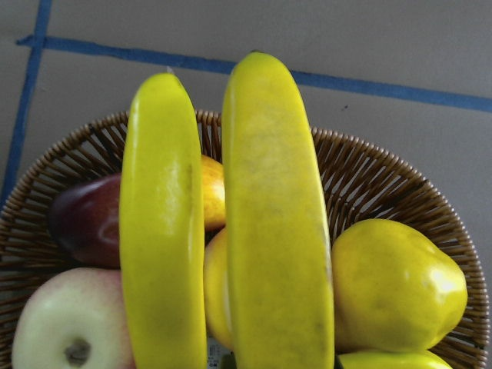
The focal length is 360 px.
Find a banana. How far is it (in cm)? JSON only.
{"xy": [279, 267], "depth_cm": 11.1}
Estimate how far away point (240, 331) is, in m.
0.113
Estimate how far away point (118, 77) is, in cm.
27.3
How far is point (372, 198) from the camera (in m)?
0.243
